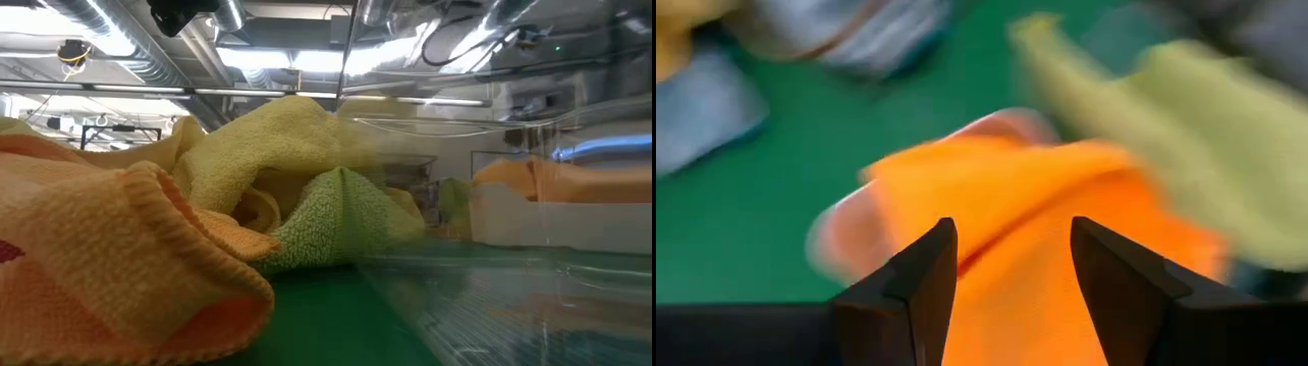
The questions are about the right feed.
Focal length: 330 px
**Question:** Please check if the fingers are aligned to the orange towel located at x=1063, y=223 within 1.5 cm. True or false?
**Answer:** False.

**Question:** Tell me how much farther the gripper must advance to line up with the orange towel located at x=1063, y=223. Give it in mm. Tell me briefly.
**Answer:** The approach-axis offset between the TCP and the orange towel located at x=1063, y=223 is 51 mm.

